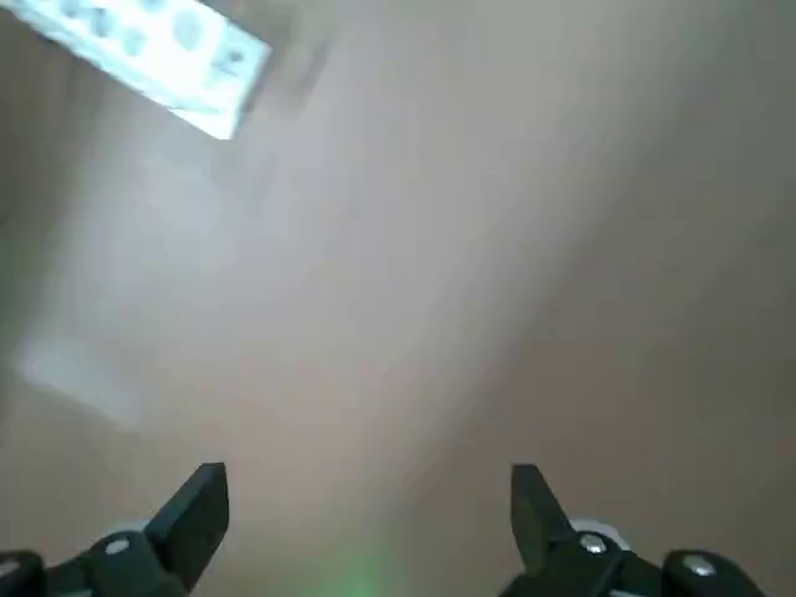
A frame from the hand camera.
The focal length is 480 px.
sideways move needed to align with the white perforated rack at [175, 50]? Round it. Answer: left 17 cm
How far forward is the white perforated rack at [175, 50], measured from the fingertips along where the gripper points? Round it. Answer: 25 cm
